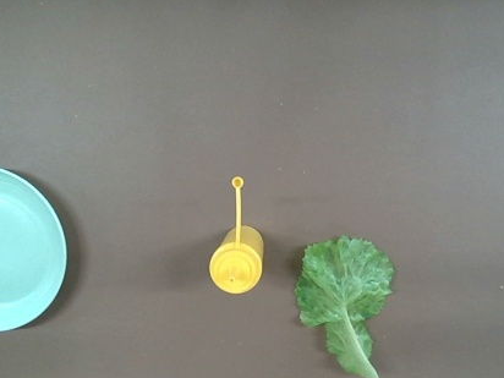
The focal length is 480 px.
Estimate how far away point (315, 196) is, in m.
0.56
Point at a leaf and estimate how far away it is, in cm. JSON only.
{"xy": [343, 288], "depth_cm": 55.3}
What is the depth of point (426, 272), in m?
0.57
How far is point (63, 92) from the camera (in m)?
0.54
